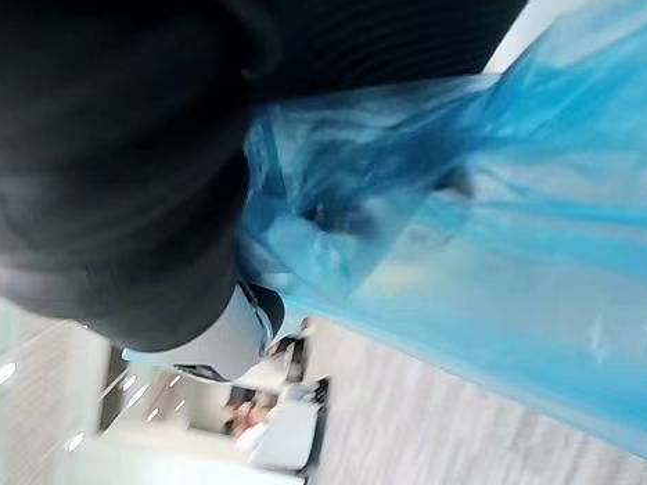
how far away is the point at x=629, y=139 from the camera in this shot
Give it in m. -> around 0.175 m
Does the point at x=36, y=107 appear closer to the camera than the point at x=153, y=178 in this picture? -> yes
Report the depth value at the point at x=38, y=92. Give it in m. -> around 0.109 m
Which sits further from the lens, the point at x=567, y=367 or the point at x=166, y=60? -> the point at x=567, y=367
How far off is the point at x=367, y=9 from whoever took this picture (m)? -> around 0.170 m
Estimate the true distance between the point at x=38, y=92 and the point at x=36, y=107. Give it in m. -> around 0.005 m
